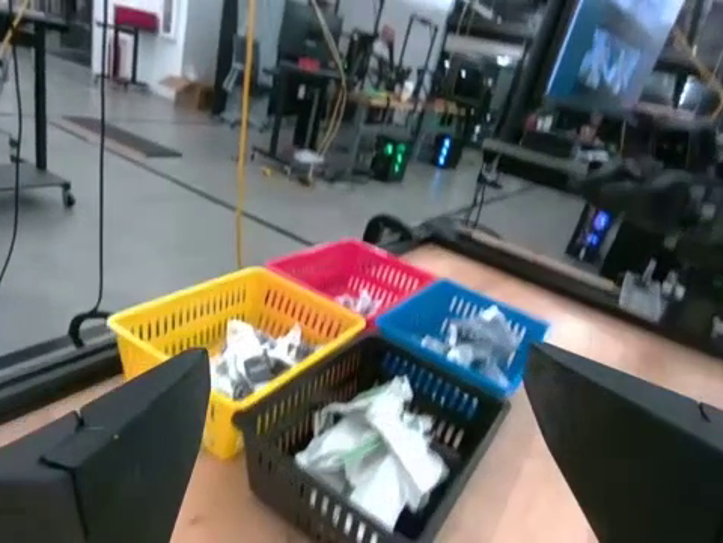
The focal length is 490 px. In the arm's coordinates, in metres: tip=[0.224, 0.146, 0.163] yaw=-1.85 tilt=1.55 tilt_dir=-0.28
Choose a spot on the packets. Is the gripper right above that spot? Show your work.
Packets: at (368, 439)
Spot straight below the gripper: below the picture
Error right in the picture: about 0.048 m
Error up in the picture: about 0.141 m
Picture right, in the arm's axes = (cos(yaw), sin(yaw)) = (cos(-1.85), sin(-1.85)) = (-0.276, -0.961)
Picture up, in the arm's axes = (-sin(yaw), cos(yaw)) = (0.961, -0.276)
Move = error right * picture right + error up * picture up = 0.048 * (-0.276, -0.961) + 0.141 * (0.961, -0.276) = (0.122, -0.085) m
Goal = tip + move = (0.224, 0.146) + (0.122, -0.085) = (0.346, 0.061) m
Length of the move = sqrt(0.122^2 + (-0.085)^2) = 0.149 m
Lined up (within 0.02 m)? 0.149 >= 0.02, so no
